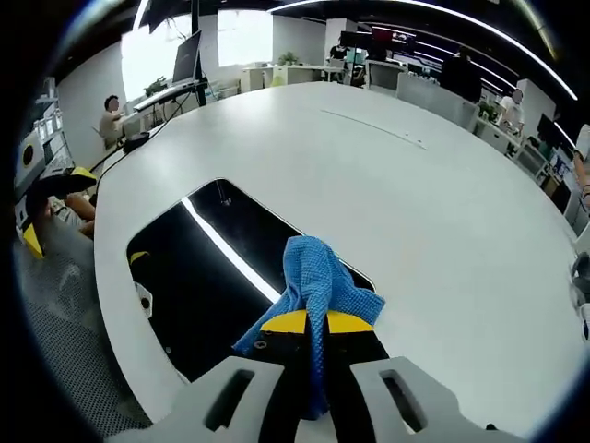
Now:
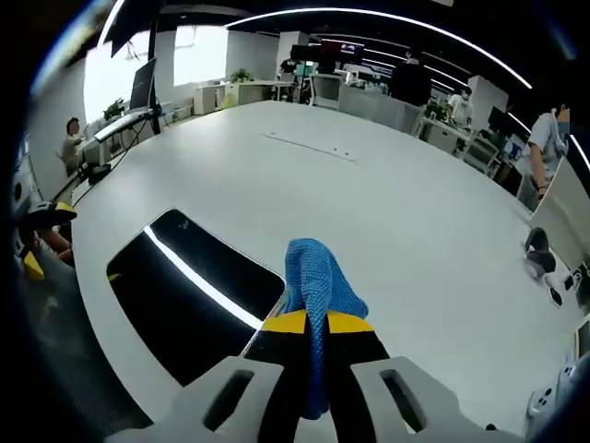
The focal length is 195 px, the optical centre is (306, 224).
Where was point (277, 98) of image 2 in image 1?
[327, 81]
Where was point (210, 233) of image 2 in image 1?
[265, 210]
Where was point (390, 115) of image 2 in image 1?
[447, 108]
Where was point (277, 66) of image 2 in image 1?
[325, 53]
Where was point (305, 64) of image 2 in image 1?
[355, 51]
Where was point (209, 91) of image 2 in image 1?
[256, 73]
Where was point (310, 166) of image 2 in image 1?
[378, 147]
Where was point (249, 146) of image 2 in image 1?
[308, 120]
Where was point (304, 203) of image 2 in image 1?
[378, 186]
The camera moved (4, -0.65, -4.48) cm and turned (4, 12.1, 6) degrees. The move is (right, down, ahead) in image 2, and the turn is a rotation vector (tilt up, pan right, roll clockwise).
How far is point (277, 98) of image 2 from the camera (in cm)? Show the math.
In image 1: (327, 81)
Lens distortion: too large to triangulate
Depth by eye ≈ 370.7 cm
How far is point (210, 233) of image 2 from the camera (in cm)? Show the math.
In image 1: (265, 210)
Lens distortion: too large to triangulate
Depth by eye ≈ 23.2 cm
